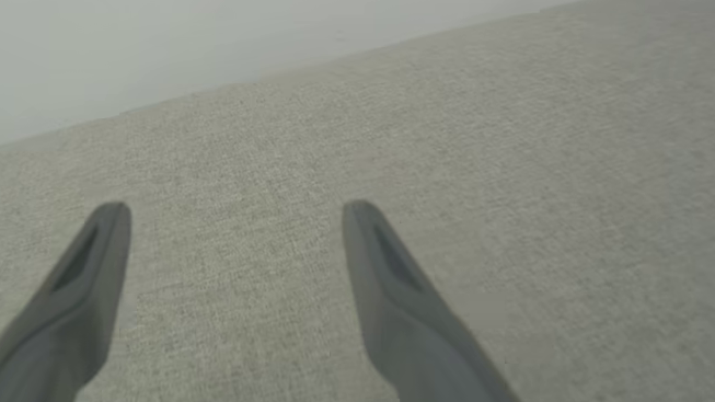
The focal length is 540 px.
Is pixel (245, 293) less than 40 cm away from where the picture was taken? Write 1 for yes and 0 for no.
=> 1
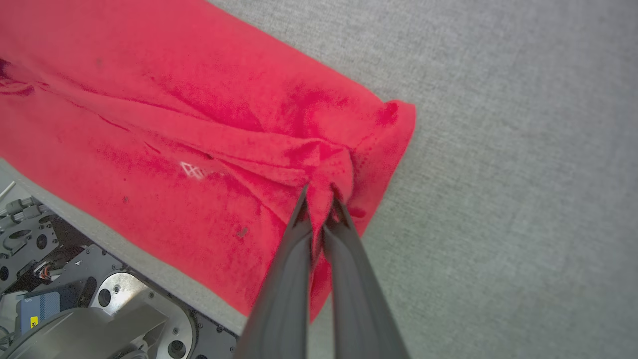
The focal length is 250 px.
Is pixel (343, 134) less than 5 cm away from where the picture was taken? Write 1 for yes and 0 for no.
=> 0
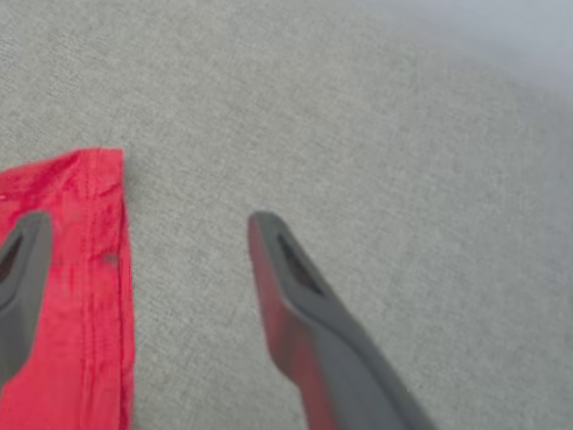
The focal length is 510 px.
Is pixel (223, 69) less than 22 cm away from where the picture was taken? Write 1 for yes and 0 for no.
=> 0
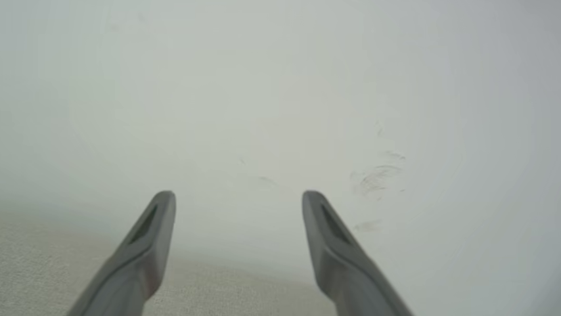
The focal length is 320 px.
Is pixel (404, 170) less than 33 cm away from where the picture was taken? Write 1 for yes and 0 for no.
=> 0
